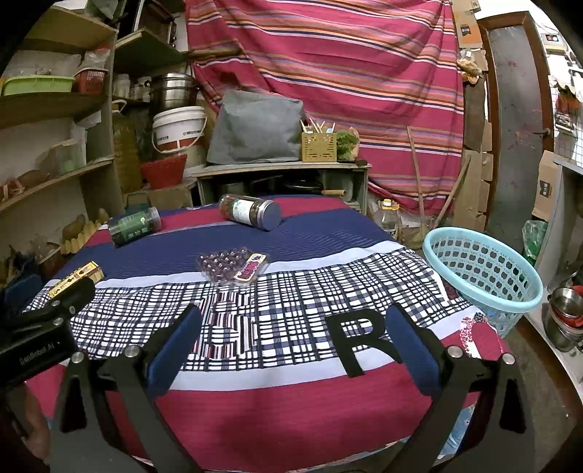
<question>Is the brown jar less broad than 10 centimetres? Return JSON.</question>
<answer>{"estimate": true}</answer>
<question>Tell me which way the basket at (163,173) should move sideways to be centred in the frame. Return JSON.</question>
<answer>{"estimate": "right"}</answer>
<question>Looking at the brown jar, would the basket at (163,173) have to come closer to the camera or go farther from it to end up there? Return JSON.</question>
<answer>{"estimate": "closer"}</answer>
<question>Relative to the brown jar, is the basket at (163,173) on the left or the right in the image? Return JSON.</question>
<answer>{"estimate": "left"}</answer>
